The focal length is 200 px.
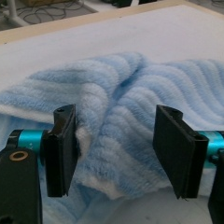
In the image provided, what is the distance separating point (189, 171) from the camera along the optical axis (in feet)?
0.240

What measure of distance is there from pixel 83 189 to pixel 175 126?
2.81 inches

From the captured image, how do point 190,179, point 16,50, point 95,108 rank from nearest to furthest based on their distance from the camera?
1. point 190,179
2. point 95,108
3. point 16,50

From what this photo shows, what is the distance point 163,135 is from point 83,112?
0.125 ft

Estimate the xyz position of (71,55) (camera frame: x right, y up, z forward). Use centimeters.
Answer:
(-5.0, 6.9, 24.2)

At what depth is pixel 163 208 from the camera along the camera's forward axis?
0.132 metres

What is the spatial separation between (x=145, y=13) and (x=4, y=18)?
1723 millimetres

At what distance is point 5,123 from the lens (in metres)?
0.106

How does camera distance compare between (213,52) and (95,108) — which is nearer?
(95,108)

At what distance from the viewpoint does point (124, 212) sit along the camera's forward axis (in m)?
0.126

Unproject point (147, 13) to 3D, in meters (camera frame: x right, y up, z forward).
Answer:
(0.067, 0.186, 0.385)

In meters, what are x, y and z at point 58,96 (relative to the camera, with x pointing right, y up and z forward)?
(-0.027, 0.008, 0.101)

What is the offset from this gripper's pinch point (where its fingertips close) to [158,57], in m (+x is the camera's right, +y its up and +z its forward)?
(0.059, 0.078, 0.157)

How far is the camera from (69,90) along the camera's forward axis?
0.335ft

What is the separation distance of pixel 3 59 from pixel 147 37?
0.205 metres

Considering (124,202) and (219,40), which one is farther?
(219,40)

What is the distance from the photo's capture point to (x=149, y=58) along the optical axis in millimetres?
266

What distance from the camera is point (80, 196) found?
4.79 inches

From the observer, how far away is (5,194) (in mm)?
50

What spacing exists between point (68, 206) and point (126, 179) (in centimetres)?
3.7

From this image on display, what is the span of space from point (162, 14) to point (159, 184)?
37.1 centimetres

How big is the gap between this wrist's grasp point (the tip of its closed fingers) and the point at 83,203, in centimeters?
5.4

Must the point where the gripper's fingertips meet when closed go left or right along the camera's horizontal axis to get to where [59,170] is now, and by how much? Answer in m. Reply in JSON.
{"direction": "left", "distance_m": 0.021}

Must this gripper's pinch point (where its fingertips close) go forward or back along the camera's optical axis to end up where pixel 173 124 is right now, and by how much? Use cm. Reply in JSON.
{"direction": "back", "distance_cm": 2.9}

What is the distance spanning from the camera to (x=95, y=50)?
25.9cm

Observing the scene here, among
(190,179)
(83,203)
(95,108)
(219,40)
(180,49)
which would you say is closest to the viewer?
(190,179)
